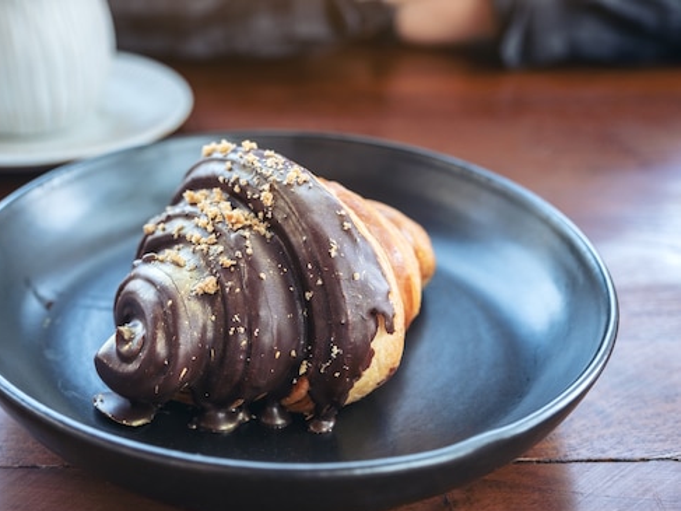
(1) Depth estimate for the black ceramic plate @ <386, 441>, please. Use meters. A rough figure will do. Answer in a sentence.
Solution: Along the camera's viewing axis, the black ceramic plate @ <386, 441> is 0.41 m out.
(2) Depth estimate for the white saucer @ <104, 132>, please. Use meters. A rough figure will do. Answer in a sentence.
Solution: Along the camera's viewing axis, the white saucer @ <104, 132> is 0.62 m out.
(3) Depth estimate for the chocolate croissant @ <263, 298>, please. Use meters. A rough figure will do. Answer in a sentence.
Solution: Along the camera's viewing axis, the chocolate croissant @ <263, 298> is 0.41 m out.
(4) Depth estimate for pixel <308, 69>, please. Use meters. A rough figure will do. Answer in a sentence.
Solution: Along the camera's viewing axis, pixel <308, 69> is 0.70 m out.
